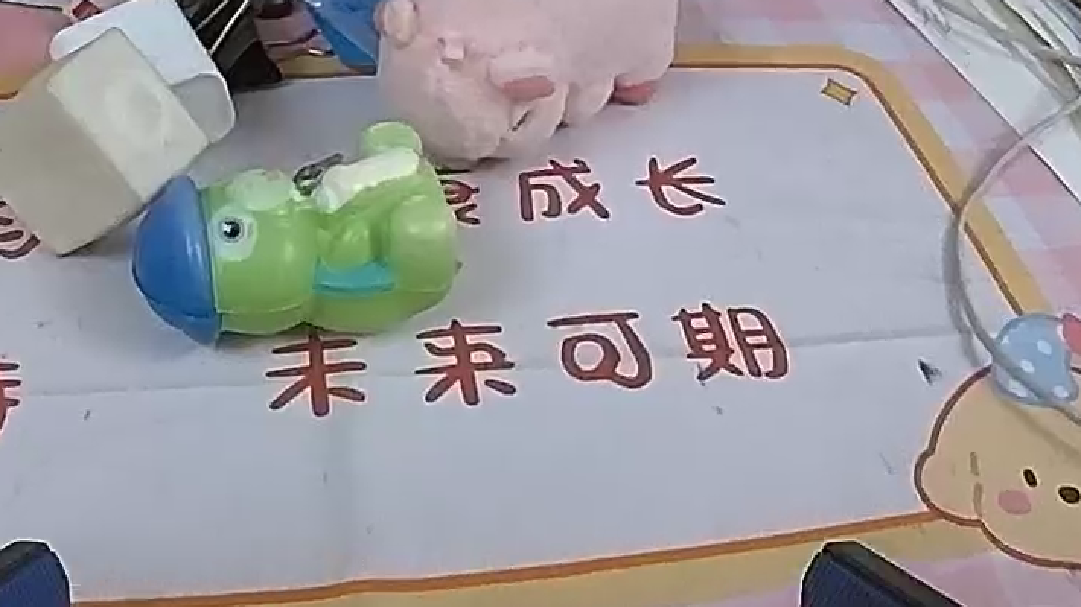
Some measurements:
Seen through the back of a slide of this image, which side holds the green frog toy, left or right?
right
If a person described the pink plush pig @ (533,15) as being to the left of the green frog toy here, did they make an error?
yes
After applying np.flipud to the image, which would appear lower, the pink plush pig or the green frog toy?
the pink plush pig
